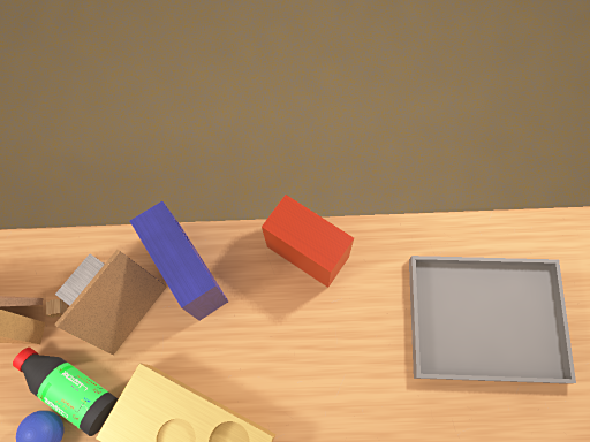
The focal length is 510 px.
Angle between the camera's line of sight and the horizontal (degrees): 71 deg
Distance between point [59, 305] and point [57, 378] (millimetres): 106 mm
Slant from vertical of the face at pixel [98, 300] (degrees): 25 deg
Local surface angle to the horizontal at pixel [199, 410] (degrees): 0 deg
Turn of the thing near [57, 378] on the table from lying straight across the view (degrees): 32 deg
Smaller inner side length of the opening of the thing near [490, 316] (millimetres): 154 mm
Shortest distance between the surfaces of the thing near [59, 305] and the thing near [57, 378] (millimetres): 45 mm
